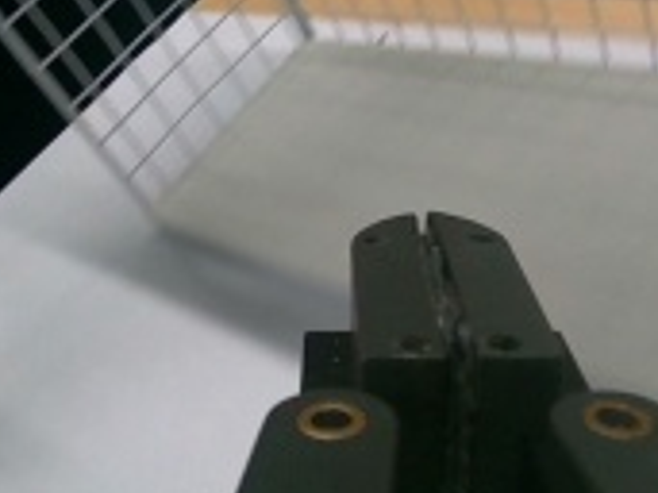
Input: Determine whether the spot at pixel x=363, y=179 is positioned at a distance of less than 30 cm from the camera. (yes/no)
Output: No.
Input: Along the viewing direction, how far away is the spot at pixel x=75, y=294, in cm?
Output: 47.0
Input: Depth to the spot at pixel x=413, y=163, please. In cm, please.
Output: 40.1
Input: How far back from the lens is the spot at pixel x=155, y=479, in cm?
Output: 36.0
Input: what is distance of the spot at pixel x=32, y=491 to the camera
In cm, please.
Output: 38.6
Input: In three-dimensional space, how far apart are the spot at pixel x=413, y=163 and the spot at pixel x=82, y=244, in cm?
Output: 21.4
